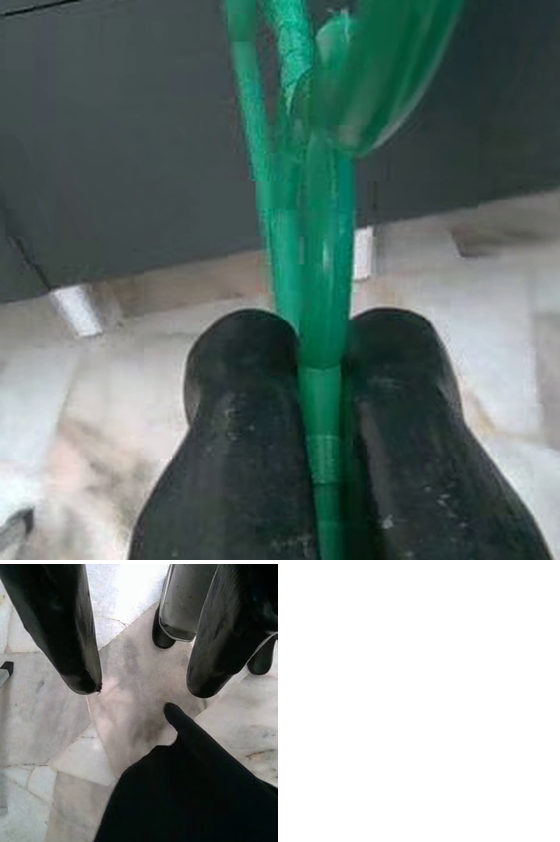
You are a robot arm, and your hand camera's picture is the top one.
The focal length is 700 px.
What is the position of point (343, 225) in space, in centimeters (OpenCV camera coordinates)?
(0.8, -0.7, 8.6)

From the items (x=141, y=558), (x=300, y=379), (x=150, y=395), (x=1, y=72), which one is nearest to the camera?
(x=141, y=558)

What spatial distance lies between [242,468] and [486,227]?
1012 millimetres

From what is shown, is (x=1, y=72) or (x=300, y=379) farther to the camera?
(x=1, y=72)

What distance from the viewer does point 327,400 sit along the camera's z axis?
0.280 ft

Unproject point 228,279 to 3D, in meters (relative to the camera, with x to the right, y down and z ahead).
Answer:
(-0.075, -0.001, 1.026)

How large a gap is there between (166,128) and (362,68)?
555 mm

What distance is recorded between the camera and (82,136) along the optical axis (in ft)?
1.978

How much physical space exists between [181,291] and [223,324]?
0.943m

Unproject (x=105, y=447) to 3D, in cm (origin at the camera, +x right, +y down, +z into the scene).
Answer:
(-22.4, 21.6, 88.1)

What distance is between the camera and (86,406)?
921 millimetres

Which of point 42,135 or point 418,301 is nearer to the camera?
point 42,135

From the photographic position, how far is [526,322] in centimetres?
91.7

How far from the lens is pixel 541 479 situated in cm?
79.2

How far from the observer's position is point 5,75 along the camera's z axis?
0.544 metres

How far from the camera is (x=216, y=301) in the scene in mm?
1003

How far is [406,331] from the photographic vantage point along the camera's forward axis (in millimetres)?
86

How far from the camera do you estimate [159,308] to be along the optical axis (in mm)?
1007

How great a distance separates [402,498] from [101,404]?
0.906 meters

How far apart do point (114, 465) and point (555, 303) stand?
610 mm

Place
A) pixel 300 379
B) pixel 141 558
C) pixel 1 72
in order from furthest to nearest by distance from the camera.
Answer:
pixel 1 72 > pixel 300 379 > pixel 141 558

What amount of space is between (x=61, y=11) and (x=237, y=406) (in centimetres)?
51.1

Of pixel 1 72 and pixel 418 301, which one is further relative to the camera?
pixel 418 301
